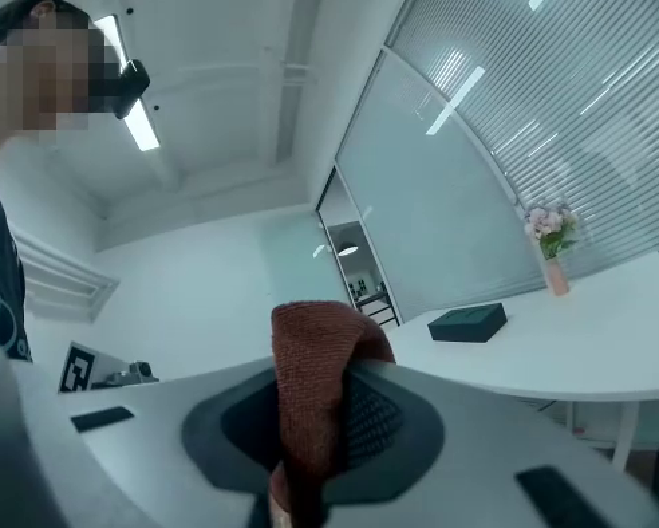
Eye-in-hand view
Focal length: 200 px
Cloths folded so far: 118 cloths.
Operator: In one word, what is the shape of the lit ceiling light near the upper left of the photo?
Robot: Rectangular
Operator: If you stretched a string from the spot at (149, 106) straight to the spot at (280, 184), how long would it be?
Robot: 1.86 m
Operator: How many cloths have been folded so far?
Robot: 118 cloths
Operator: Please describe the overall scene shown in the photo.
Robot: The photo shows a bright indoor room with white walls, white tables and a glass partition fitted with blinds. A textured cloth hangs at the gripper in the foreground, while a dark box and a vase of flowers stand on a table to the right. A person with a pixelated face is partly visible on the left, wearing a dark device on the head.
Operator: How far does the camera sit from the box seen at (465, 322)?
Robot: 0.57 m
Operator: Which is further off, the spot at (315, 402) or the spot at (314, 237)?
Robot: The spot at (314, 237)
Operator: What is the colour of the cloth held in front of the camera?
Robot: The cloth is reddish-brown.
